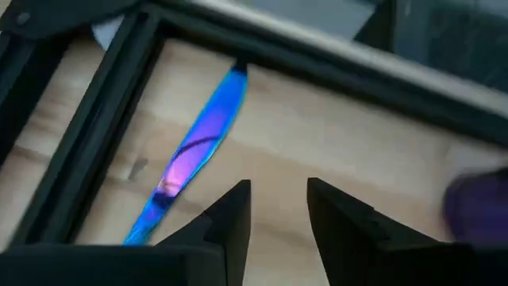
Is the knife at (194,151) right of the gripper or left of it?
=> left
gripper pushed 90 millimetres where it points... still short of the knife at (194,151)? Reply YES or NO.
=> NO
